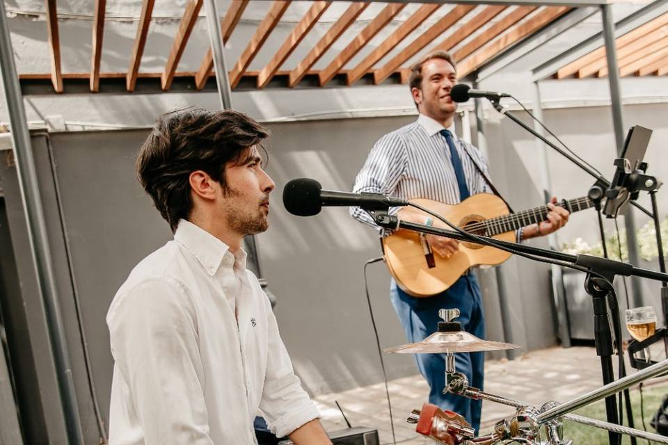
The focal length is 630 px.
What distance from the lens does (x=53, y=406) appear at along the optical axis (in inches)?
205

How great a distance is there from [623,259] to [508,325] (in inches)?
63.5

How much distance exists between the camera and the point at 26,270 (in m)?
5.19

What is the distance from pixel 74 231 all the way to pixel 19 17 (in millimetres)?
1847

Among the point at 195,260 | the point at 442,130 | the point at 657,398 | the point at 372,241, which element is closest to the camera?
the point at 195,260

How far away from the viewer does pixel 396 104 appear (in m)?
6.73

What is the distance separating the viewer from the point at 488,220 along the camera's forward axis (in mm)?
3459

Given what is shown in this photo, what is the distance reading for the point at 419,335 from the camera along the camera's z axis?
3117 millimetres

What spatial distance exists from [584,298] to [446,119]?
162 inches

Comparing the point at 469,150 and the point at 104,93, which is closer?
the point at 469,150

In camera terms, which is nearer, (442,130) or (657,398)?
(442,130)

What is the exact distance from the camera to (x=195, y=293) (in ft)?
5.53

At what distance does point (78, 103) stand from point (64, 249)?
49.9 inches

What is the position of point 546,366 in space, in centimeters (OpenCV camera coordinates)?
(208, 141, 621)

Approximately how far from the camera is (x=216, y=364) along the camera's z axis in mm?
1688

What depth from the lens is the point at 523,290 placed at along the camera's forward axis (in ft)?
23.4

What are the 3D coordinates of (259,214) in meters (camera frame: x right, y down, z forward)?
(-0.23, -0.02, 1.95)

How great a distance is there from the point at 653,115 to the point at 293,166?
4.78m

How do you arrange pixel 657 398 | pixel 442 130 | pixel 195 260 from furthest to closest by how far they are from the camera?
pixel 657 398 → pixel 442 130 → pixel 195 260

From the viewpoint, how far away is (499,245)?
1755mm

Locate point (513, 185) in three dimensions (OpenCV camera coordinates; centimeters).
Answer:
(204, -42, 721)

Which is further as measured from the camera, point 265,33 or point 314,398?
point 314,398

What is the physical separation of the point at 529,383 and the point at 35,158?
4662 millimetres
